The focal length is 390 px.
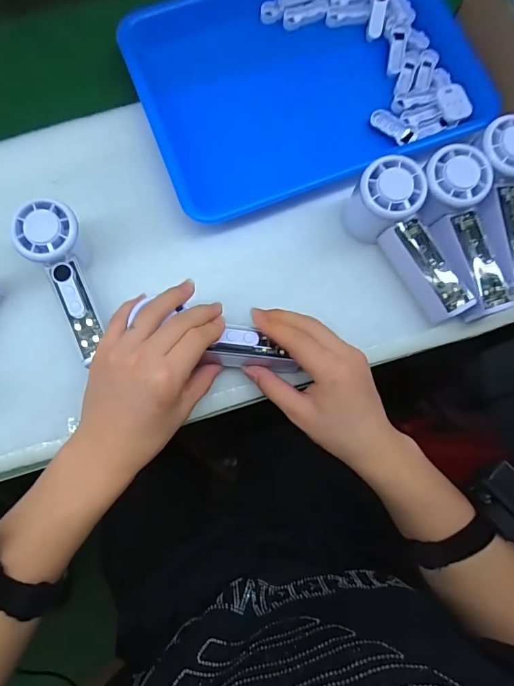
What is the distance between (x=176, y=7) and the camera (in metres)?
0.449

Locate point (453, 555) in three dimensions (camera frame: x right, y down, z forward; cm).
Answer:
(15.8, 17.5, 32.8)

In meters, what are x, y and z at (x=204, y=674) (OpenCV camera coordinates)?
(-0.037, 0.235, 0.253)

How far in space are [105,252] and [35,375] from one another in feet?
0.470

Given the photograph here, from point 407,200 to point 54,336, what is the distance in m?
0.357

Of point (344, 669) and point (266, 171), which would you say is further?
point (266, 171)

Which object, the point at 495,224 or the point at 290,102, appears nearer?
the point at 495,224

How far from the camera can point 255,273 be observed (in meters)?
0.410

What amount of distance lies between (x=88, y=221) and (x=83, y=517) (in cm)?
29.8

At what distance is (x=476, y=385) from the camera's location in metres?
0.597

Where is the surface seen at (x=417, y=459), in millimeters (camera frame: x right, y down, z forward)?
(135, 102, 349)

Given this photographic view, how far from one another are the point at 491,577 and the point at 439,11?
0.566 meters

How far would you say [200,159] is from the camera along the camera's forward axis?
0.426 m

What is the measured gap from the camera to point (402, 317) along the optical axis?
1.350 ft

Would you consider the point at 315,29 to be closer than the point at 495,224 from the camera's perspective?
No

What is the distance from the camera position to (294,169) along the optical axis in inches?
17.80

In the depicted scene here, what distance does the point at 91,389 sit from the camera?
11.46 inches

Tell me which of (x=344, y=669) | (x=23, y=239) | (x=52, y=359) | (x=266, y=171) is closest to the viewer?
(x=344, y=669)

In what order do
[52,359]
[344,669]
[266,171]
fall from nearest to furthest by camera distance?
[344,669] → [52,359] → [266,171]

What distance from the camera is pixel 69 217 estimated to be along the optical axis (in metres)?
0.337

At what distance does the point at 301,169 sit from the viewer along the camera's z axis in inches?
17.81

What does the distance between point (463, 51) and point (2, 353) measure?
570 millimetres

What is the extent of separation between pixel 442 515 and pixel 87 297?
35.5cm
